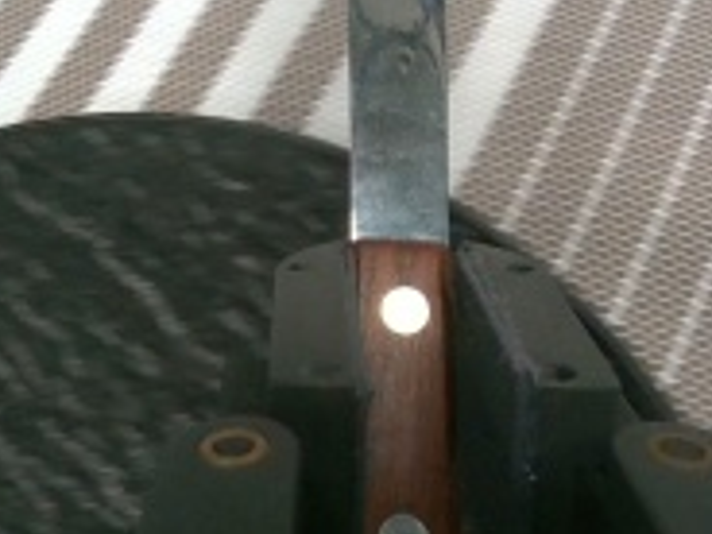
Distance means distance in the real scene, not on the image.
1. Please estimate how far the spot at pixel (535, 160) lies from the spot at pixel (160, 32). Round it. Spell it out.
nine centimetres
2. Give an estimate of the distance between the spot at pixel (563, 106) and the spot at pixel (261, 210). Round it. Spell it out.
seven centimetres
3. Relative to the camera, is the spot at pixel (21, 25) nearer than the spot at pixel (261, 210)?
no
